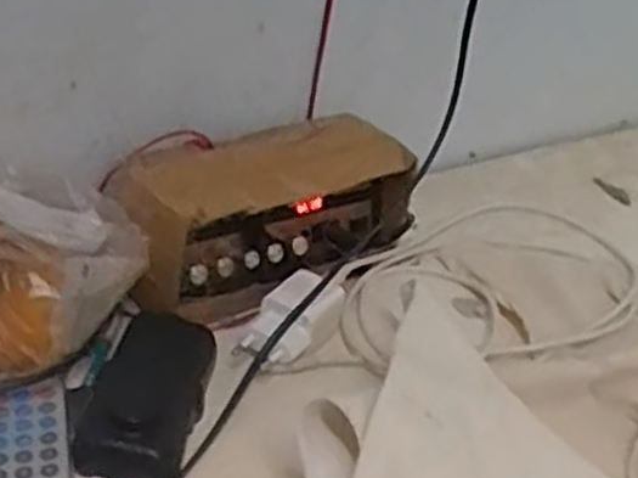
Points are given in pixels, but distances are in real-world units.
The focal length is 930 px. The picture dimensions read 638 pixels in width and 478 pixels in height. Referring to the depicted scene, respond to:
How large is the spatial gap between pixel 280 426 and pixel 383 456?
0.317ft

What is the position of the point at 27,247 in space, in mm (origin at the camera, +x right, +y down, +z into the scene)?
(-144, 4, 451)

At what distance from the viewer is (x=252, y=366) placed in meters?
0.483

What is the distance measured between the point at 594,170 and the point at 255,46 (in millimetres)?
330

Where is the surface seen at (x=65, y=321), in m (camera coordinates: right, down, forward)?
(-0.126, 0.041, 0.455)

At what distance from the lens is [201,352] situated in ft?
1.557

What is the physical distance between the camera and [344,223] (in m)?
0.582

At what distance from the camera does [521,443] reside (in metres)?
0.430

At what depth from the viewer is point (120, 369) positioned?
46.0cm

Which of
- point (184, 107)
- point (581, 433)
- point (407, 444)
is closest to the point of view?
point (407, 444)

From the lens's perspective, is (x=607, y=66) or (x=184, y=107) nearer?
(x=184, y=107)

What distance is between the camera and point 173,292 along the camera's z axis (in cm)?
50.4

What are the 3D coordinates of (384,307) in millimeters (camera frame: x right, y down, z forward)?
(40, 41, 568)

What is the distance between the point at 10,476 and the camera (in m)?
0.402

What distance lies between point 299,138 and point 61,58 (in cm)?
15.8

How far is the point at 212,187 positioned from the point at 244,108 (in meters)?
0.128

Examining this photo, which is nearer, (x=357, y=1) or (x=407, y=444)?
(x=407, y=444)

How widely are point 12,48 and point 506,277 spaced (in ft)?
1.105

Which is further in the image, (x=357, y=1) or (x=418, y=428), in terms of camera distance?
(x=357, y=1)

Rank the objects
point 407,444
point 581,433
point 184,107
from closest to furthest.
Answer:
point 407,444 < point 581,433 < point 184,107

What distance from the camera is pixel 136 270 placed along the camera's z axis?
0.485m

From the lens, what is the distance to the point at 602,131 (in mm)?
837

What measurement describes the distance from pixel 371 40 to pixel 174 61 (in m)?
0.145
